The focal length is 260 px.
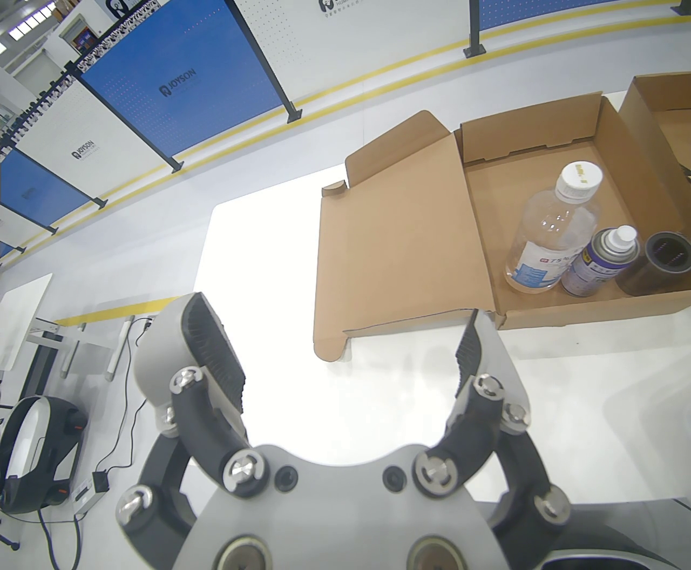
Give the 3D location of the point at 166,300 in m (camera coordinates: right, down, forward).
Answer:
(-1.307, 0.032, 1.885)

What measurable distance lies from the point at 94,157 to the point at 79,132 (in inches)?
12.47

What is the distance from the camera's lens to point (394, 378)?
1.200ft

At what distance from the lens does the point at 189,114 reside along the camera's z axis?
228.3 centimetres

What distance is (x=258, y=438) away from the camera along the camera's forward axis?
406 mm

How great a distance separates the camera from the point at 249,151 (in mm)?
2260

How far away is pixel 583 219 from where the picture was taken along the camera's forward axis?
8.49 inches

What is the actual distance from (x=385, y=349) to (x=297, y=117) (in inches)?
98.00

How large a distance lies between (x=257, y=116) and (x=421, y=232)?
265.2cm

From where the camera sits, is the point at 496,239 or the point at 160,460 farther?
the point at 496,239

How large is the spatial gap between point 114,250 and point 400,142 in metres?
3.196

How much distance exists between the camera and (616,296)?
11.79 inches

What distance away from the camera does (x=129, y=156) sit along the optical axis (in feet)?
8.673

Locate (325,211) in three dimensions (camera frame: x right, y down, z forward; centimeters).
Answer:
(-3.2, -17.1, 52.4)

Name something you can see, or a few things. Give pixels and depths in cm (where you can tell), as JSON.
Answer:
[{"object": "spray can", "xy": [598, 260], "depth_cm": 25.0}, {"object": "black cylinder", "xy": [655, 260]}, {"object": "clear bottle", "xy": [555, 232]}]

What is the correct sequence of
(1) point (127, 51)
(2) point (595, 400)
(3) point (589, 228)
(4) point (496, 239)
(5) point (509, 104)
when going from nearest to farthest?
(3) point (589, 228)
(2) point (595, 400)
(4) point (496, 239)
(5) point (509, 104)
(1) point (127, 51)

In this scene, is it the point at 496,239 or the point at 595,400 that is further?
the point at 496,239

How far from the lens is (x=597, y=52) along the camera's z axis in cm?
134.9
